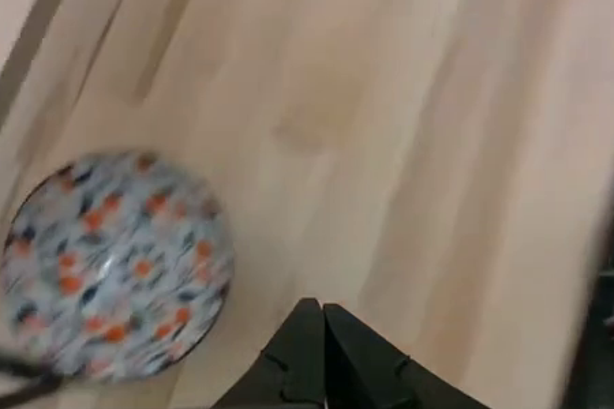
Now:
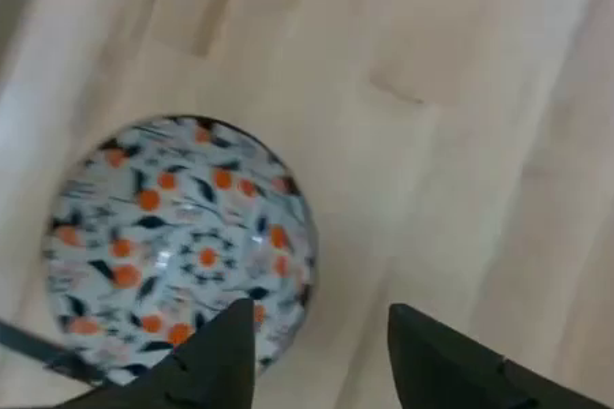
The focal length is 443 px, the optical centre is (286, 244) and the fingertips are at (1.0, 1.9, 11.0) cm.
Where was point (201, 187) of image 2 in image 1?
[139, 209]
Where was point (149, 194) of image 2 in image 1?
[94, 215]
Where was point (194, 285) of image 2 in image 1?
[131, 291]
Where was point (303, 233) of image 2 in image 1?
[223, 245]
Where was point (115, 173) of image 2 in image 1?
[64, 197]
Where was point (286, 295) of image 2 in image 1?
[208, 296]
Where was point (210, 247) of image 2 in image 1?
[145, 259]
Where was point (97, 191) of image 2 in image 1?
[48, 212]
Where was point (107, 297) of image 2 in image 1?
[54, 303]
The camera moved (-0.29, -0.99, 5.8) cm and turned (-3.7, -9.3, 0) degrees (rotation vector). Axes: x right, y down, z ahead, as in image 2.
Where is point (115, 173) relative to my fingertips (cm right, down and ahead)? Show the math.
Same point in image 1: (64, 197)
Lens distortion: small
Without the rotation = (64, 197) rotated by (3.7, 9.3, 0) degrees = (146, 172)
Disparity in x = 146 - 115 = 31 px
Pixels from centre = 146 - 286 = -140 px
Depth = (focal length · move right - pixels from centre · move ahead) / disparity = (443 · (-0.29) - (-140) · 5.8) / 31 = (-128.47 - (-812)) / 31 = 683.53 / 31 = 22.0 cm
Right of the camera = (x - centre x) · depth / focal length = (115 - 286) · 22.0 / 443 = -8.5 cm
Down from the camera = (y - centre y) · depth / focal length = (173 - 244) · 22.0 / 443 = -3.5 cm
Offset = (right, down, depth) - fingertips = (-8.5, -3.5, 22.0) - (1.0, 1.9, 11.0) = (-9.5, -5.4, 11.0) cm
Between the fingers? no
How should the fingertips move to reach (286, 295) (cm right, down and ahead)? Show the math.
Same point in image 1: (208, 296)
Lens distortion: small
Without the rotation = (208, 296) rotated by (3.7, 9.3, 0) degrees = (281, 267)
Disparity in y = 267 - 295 = -28 px
Pixels from centre = 267 - 244 = 23 px
Depth = (focal length · move down - pixels from centre · move ahead) / disparity = (443 · (-0.99) - 23 · 5.8) / (-28) = (-438.57 - 133.4) / (-28) = -571.97 / (-28) = 20.4 cm
Right of the camera = (x - centre x) · depth / focal length = (286 - 286) · 20.4 / 443 = 0.0 cm
Down from the camera = (y - centre y) · depth / focal length = (295 - 244) · 20.4 / 443 = 2.3 cm
Offset = (right, down, depth) - fingertips = (0.0, 2.3, 20.4) - (1.0, 1.9, 11.0) = (-1.0, 0.4, 9.4) cm
Between the fingers? no
